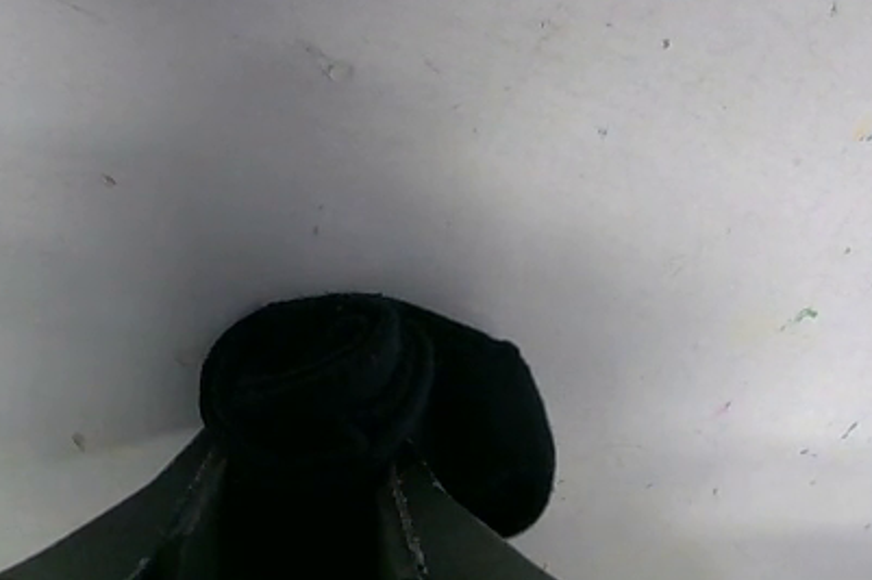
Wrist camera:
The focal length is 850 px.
i need the depth for the partly black knitted sock at (320, 385)
Reply in plain English.
I'd estimate 135 mm.
